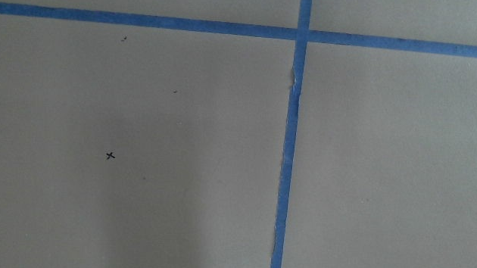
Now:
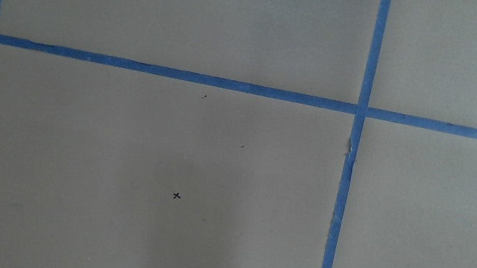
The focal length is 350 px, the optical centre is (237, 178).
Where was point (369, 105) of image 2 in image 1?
[311, 28]
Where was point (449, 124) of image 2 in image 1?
[400, 40]
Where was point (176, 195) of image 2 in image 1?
[109, 155]
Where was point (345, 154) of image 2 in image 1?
[289, 87]
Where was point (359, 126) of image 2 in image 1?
[301, 53]
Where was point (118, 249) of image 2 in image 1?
[56, 221]
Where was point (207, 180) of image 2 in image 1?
[142, 134]
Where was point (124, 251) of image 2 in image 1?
[63, 222]
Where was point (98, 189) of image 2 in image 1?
[22, 159]
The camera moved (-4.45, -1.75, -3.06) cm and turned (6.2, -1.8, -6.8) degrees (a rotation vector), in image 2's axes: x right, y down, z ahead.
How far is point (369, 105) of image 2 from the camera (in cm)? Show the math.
In image 1: (311, 28)
Lens distortion: small
Corrected for the turn = (311, 28) rotated by (-6.2, 1.8, 6.8) degrees = (334, 80)
Disparity in x = 334 − 369 = -35 px
Pixels from centre = 334 − 237 = 97 px
Depth = (focal length × move right − pixels from centre × move ahead) ÷ disparity = (350 × (-4.45) − 97 × (-3.06)) ÷ (-35) = (-1557.5 − (-296.82)) ÷ (-35) = -1260.68 ÷ (-35) = 36.0 cm
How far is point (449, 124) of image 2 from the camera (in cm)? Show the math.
In image 1: (400, 40)
Lens distortion: small
Corrected for the turn = (400, 40) rotated by (-6.2, 1.8, 6.8) degrees = (421, 100)
Disparity in x = 421 − 449 = -28 px
Pixels from centre = 421 − 237 = 184 px
Depth = (focal length × move right − pixels from centre × move ahead) ÷ disparity = (350 × (-4.45) − 184 × (-3.06)) ÷ (-28) = (-1557.5 − (-563.04)) ÷ (-28) = -994.46 ÷ (-28) = 35.5 cm
